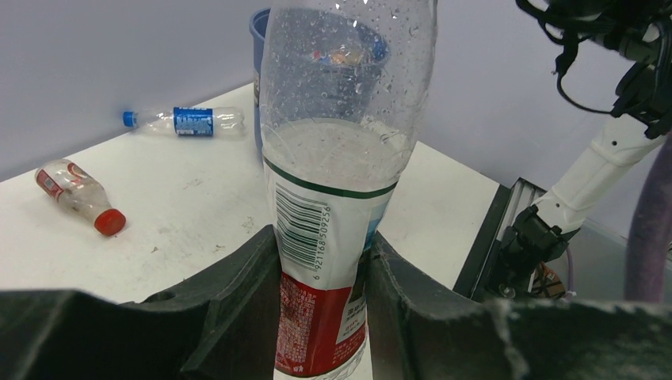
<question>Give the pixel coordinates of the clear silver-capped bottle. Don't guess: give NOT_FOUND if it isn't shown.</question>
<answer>NOT_FOUND</answer>
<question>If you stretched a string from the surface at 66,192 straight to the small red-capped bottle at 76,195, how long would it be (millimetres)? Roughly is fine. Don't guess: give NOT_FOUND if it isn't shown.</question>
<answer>15 mm.</answer>
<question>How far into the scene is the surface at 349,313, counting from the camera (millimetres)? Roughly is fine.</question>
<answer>130 mm.</answer>
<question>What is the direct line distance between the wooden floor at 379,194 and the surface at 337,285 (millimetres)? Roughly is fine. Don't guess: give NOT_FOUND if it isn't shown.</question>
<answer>NOT_FOUND</answer>
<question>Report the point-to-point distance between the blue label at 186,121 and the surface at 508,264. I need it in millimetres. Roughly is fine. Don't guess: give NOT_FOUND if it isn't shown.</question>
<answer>685 mm.</answer>
